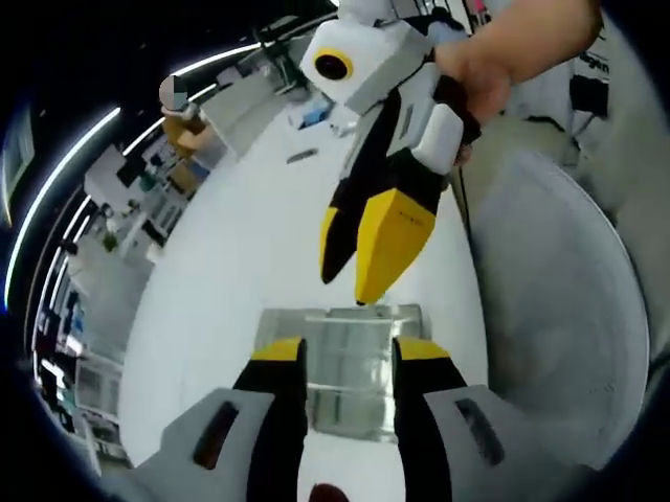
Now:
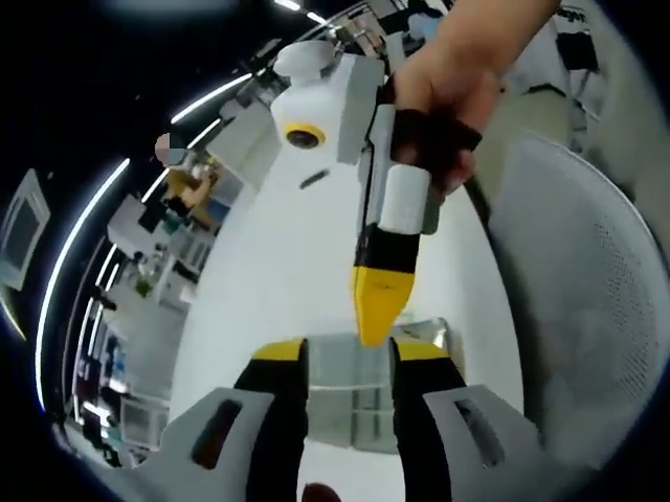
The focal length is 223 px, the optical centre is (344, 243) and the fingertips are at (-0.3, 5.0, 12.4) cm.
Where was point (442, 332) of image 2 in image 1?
[416, 316]
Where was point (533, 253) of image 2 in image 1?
[511, 260]
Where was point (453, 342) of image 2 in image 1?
[425, 330]
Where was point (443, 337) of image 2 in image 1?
[417, 321]
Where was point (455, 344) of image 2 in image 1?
[427, 332]
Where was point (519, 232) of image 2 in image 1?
[501, 240]
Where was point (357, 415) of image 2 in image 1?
[319, 396]
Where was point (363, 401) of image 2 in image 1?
[325, 379]
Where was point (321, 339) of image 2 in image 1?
[288, 314]
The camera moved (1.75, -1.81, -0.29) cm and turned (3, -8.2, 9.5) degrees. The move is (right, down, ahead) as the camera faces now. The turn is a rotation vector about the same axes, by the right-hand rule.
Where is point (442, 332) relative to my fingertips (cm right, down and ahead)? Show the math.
In image 1: (416, 316)
Lens distortion: too large to triangulate
Depth ≈ 21.3 cm
Right of the camera ≈ 10.6 cm
Down from the camera ≈ 9.7 cm
Offset = (right, down, depth) − fingertips = (10.6, 9.7, 21.3) − (-0.3, 5.0, 12.4) = (10.9, 4.7, 8.9) cm
Between the fingers? no
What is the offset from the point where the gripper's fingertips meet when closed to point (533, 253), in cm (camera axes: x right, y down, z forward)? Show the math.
In image 1: (511, 260)
Lens distortion: too large to triangulate
Depth ≈ 19.7 cm
Right of the camera ≈ 22.8 cm
Down from the camera ≈ 1.2 cm
Offset = (right, down, depth) − fingertips = (22.8, 1.2, 19.7) − (-0.3, 5.0, 12.4) = (23.1, -3.8, 7.3) cm
Between the fingers? no
